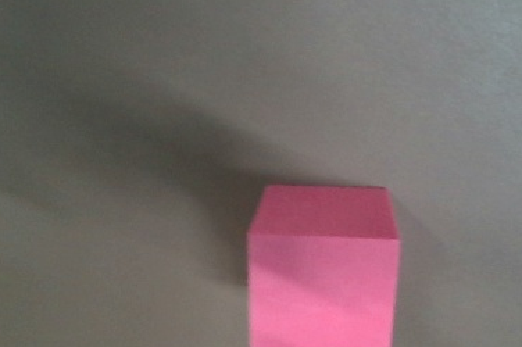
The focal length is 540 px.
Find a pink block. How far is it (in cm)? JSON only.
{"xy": [324, 242], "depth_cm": 20.1}
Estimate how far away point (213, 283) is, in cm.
28.1
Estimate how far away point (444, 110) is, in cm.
24.5
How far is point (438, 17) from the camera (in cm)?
23.3
